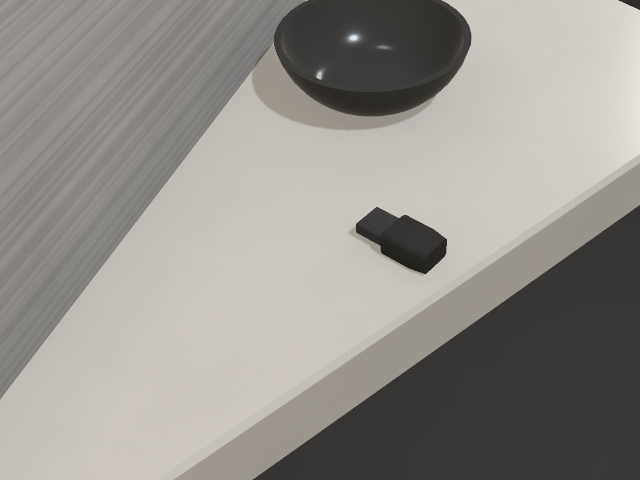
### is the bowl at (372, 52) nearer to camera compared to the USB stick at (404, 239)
Nope

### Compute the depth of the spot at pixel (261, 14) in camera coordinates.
I'd estimate 0.436m.

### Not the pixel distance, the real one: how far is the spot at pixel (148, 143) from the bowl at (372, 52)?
They're about 0.122m apart.

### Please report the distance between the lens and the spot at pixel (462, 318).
0.356m.

